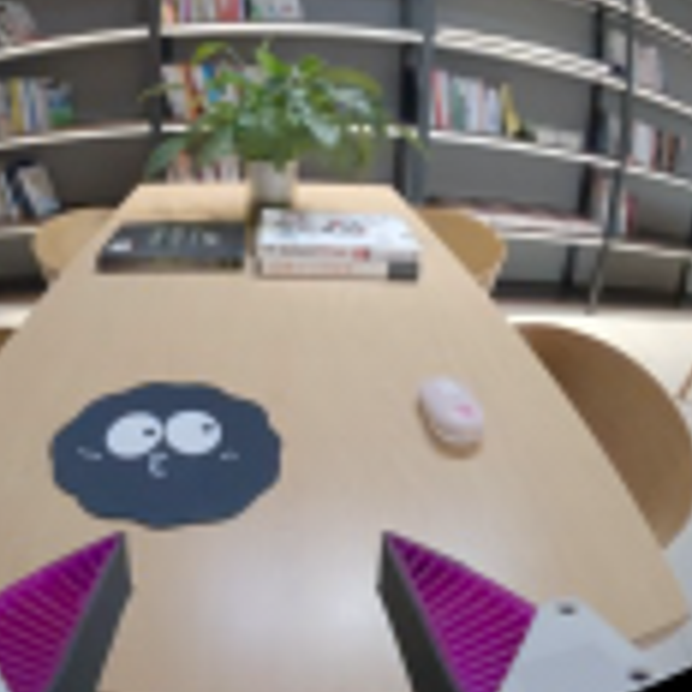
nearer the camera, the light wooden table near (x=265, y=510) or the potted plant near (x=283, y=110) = light wooden table
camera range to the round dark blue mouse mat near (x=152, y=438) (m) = 0.474
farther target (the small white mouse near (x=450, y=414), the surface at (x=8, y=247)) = surface at (x=8, y=247)
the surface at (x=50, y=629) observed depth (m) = 0.091
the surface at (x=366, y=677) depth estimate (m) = 0.298
